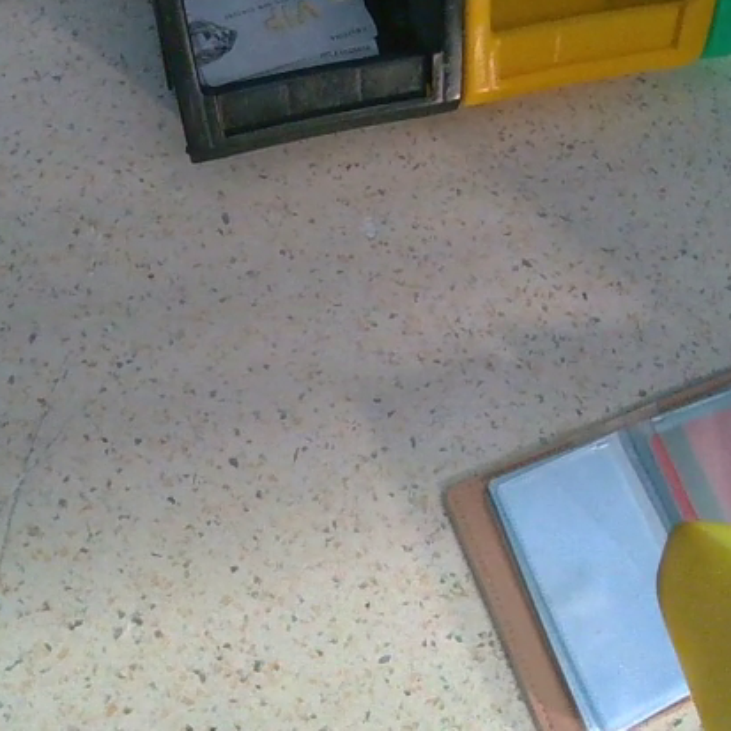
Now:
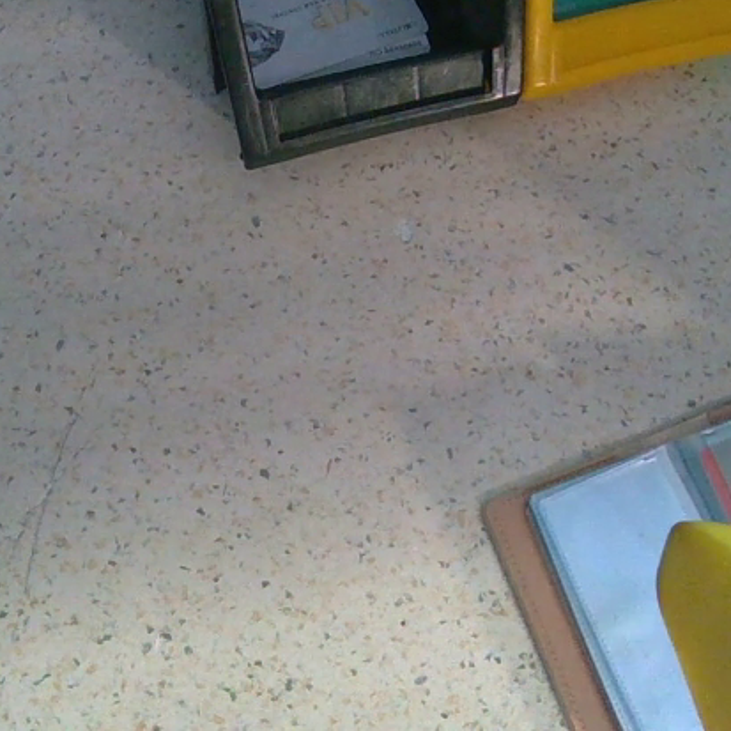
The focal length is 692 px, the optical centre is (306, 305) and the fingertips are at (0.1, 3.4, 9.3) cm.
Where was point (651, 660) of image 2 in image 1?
[602, 637]
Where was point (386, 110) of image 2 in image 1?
[330, 110]
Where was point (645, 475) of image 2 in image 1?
[597, 460]
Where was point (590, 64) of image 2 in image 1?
[526, 73]
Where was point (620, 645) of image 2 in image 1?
[573, 623]
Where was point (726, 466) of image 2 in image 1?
[674, 451]
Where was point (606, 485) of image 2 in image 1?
[561, 471]
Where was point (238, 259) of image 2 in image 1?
[208, 254]
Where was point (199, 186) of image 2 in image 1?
[170, 184]
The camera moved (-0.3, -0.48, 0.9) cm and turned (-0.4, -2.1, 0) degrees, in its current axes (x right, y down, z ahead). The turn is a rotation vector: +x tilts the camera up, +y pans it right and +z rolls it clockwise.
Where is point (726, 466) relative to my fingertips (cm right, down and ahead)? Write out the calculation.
In image 1: (674, 451)
Lens distortion: small, but there's too little parallax to triangulate reliably
Estimated depth ≈ 26.4 cm
Right of the camera ≈ 16.2 cm
Down from the camera ≈ 6.2 cm
From the fingertips = (right, down, depth) − fingertips = (16.2, 6.2, 26.4) − (0.1, 3.4, 9.3) = (16.1, 2.8, 17.1) cm
Between the fingers? no
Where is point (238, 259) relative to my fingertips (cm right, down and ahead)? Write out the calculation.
In image 1: (208, 254)
Lens distortion: small
With the camera's turn undone = (208, 254) rotated by (0.4, 2.1, 0) degrees = (234, 249)
Parallax in y = 249 − 259 = -10 px
Pixels from centre = 249 − 305 = -56 px
Depth = (focal length × move down − pixels from centre × move ahead) / parallax = (692 × (-0.48) − (-56) × 0.9) / (-10) = (-332.16 − (-50.4)) / (-10) = -281.76 / (-10) = 28.2 cm
Right of the camera = (x − centre x) × depth / focal length = (238 − 306) × 28.2 / 692 = -2.8 cm
Down from the camera = (y − centre y) × depth / focal length = (259 − 305) × 28.2 / 692 = -1.9 cm
From the fingertips = (right, down, depth) − fingertips = (-2.8, -1.9, 28.2) − (0.1, 3.4, 9.3) = (-2.9, -5.3, 18.9) cm
Between the fingers? no
